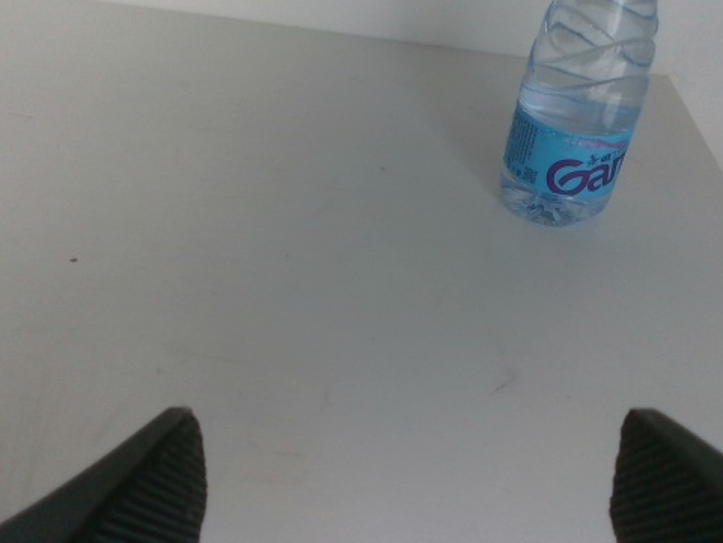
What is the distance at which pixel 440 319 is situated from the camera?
0.332 metres

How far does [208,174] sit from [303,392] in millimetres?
174

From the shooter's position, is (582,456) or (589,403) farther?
(589,403)

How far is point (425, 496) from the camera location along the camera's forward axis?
0.257 m

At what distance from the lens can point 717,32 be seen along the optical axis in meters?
0.555

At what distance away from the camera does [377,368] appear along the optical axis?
304mm

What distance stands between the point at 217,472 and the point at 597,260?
238 millimetres

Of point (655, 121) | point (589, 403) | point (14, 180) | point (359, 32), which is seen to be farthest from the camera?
point (359, 32)

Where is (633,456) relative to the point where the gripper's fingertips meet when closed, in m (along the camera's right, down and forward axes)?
(0.034, -0.002, -0.009)

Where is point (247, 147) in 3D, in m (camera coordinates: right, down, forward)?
(-0.072, -0.079, 0.436)

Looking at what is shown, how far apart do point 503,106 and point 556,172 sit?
0.170 metres

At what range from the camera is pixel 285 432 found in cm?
27.3

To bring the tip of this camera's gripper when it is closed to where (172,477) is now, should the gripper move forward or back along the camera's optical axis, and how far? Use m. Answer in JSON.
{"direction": "back", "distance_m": 0.018}

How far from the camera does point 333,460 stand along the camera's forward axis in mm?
265

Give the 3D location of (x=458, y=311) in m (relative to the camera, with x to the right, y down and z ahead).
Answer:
(0.048, 0.020, 0.338)

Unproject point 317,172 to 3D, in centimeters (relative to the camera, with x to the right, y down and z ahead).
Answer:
(-2.7, -6.1, 42.1)

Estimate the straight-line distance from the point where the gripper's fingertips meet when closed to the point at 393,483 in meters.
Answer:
0.150

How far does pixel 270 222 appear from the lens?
1.239 ft

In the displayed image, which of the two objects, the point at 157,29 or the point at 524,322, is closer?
the point at 524,322

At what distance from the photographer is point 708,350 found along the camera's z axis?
333 mm

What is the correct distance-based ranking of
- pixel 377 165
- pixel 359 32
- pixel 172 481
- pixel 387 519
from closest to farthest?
1. pixel 172 481
2. pixel 387 519
3. pixel 377 165
4. pixel 359 32

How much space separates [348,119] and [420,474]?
284 mm

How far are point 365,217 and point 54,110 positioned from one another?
0.721 ft

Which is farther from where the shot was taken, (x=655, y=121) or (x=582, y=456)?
(x=655, y=121)

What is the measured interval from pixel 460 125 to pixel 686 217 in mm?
164

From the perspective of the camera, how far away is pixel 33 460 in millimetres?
254

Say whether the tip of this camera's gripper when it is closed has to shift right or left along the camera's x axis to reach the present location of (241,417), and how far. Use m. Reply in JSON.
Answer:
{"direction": "left", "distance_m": 0.058}
